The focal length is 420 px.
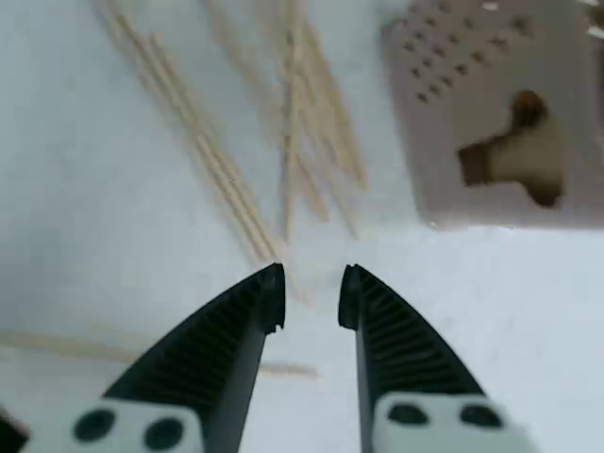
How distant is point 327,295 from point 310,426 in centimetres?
8.5

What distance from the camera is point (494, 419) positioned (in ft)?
0.251

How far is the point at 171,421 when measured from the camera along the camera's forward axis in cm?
7.5

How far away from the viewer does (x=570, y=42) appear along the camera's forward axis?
143 mm

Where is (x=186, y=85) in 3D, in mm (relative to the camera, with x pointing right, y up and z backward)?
(-78, 89, -269)

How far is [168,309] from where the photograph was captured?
0.263 metres

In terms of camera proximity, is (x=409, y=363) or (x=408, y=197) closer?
(x=409, y=363)

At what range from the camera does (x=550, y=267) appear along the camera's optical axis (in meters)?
0.316

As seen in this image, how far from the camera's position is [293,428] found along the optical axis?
0.277 meters

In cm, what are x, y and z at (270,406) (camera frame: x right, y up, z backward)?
(-2.5, -11.5, -27.4)

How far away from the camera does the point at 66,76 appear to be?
25.6cm

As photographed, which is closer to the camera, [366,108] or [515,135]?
[515,135]

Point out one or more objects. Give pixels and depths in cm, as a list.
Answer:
- basket (499, 114): 18.7 cm

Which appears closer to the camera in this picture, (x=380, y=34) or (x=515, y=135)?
(x=515, y=135)

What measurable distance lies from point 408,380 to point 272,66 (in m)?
0.239

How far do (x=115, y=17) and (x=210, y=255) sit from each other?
0.517ft

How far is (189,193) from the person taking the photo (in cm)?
26.7

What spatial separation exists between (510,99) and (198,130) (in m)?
0.179
